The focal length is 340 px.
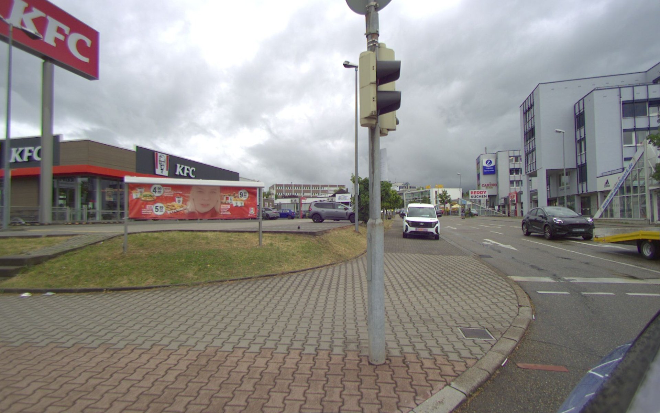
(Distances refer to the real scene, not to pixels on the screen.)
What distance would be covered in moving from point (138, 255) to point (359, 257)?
5.36 metres

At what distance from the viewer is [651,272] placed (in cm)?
748

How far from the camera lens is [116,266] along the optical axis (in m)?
6.75

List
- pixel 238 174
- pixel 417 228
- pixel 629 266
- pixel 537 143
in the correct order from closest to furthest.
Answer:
pixel 629 266 < pixel 417 228 < pixel 238 174 < pixel 537 143

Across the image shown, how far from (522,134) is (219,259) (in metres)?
57.0

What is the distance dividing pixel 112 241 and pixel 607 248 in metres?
15.3

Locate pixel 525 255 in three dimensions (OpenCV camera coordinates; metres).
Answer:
(6.00, 1.53, 10.24)

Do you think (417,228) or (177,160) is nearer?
(417,228)

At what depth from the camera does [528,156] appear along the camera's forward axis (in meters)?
50.4

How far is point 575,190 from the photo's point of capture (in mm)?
43666

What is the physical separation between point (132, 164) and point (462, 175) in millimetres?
62462

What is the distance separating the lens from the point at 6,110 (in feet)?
40.5

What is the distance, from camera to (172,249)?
810 centimetres

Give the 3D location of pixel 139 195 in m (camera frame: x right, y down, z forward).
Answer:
(-4.26, -0.15, 7.79)

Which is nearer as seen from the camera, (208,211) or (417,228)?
(208,211)

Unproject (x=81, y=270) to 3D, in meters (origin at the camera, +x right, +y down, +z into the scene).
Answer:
(-4.72, 1.26, 6.60)

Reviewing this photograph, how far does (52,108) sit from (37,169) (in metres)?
4.95

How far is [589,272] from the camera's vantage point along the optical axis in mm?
7580

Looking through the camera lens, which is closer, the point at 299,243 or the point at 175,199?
the point at 175,199

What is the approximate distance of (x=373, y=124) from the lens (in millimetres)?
3143

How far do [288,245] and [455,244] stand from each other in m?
7.67

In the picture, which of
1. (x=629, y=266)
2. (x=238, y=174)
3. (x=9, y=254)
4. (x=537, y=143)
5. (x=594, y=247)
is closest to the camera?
(x=9, y=254)

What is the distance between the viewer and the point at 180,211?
26.9ft
